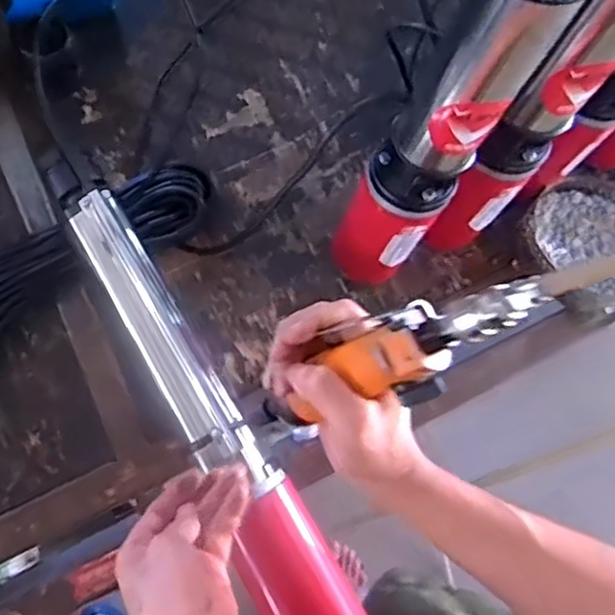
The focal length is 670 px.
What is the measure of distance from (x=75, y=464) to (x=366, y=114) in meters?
0.514

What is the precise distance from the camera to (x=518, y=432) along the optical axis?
1850 mm

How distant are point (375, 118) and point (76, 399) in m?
0.469

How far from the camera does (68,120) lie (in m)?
0.730

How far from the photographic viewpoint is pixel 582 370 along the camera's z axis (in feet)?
5.895

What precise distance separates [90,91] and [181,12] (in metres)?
0.162

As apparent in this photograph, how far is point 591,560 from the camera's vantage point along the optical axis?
17.65 inches

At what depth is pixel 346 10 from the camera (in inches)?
34.04

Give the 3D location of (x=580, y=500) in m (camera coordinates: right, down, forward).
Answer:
(0.651, 0.457, 1.885)

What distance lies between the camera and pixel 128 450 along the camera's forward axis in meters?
0.655

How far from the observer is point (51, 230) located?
0.671 metres

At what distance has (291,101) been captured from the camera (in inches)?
31.76

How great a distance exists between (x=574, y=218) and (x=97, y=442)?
573mm

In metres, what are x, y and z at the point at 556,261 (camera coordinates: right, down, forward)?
(0.258, -0.057, 0.769)

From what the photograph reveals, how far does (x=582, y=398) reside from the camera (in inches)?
71.60

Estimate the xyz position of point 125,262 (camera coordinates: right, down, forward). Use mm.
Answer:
(-169, -43, 593)
